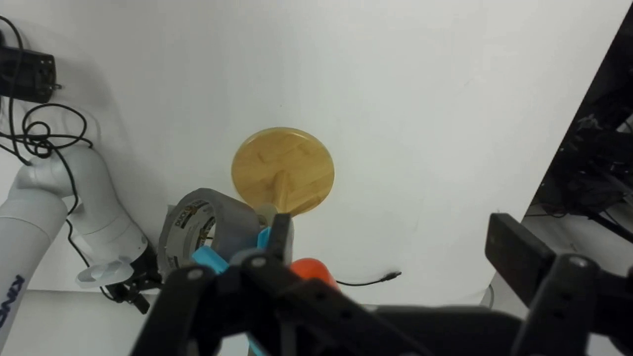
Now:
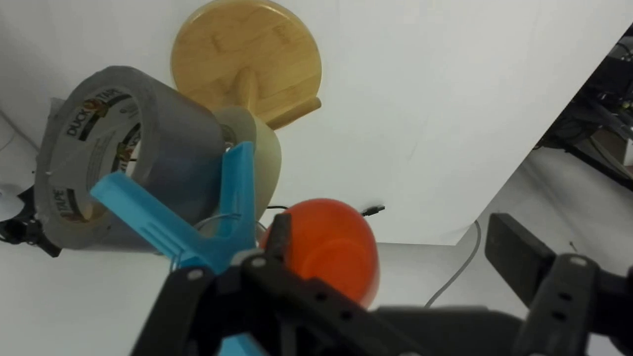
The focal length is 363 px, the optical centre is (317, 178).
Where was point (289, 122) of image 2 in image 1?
[314, 206]
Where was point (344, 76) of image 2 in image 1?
[352, 172]
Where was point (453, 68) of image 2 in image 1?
[434, 161]
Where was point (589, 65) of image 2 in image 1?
[548, 152]
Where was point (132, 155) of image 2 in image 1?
[208, 235]
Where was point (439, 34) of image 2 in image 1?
[417, 140]
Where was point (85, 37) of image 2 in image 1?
[180, 159]
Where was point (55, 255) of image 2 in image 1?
[145, 312]
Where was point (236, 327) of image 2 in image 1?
on the gripper
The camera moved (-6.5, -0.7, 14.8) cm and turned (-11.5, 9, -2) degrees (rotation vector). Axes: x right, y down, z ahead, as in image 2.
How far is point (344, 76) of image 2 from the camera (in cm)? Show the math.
Match in image 1: (352, 172)
Lens distortion: small
With the camera's turn undone = (352, 172) rotated by (11.5, -9, 2) degrees = (296, 98)
Parallax in x = 296 - 344 = -48 px
Pixels from centre = 296 - 317 = -21 px
Depth = (focal length * move right - pixels from centre * move ahead) / parallax = (363 * (-6.5) - (-21) * 14.8) / (-48) = (-2359.5 - (-310.8)) / (-48) = -2048.7 / (-48) = 42.7 cm
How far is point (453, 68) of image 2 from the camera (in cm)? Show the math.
Match in image 1: (434, 161)
Lens distortion: small
With the camera's turn undone = (434, 161) rotated by (11.5, -9, 2) degrees = (378, 91)
Parallax in x = 378 - 453 = -75 px
Pixels from centre = 378 - 317 = 61 px
Depth = (focal length * move right - pixels from centre * move ahead) / parallax = (363 * (-6.5) - 61 * 14.8) / (-75) = (-2359.5 - 902.8) / (-75) = -3262.3 / (-75) = 43.5 cm
